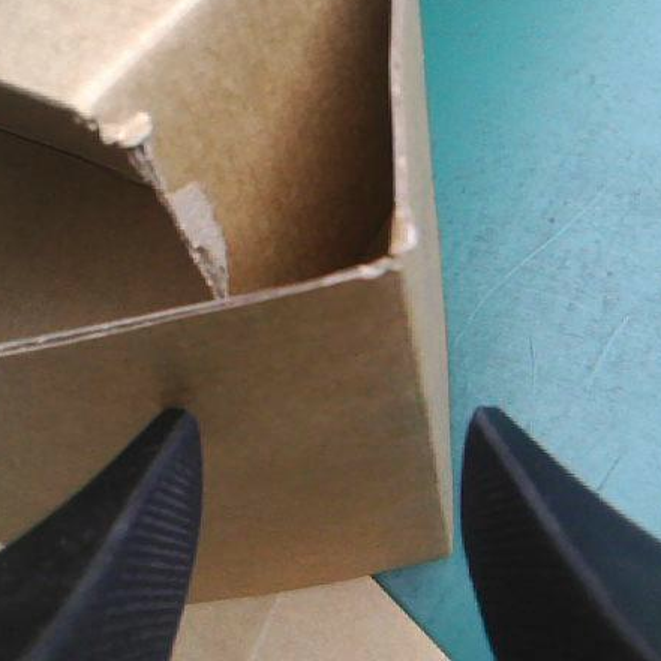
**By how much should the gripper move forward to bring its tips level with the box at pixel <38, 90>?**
1.3 centimetres.

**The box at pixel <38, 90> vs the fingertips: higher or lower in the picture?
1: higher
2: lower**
1

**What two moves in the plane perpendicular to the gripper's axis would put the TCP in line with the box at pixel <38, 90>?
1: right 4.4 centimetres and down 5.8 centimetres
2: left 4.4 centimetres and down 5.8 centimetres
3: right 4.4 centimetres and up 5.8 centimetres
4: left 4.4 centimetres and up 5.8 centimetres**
4

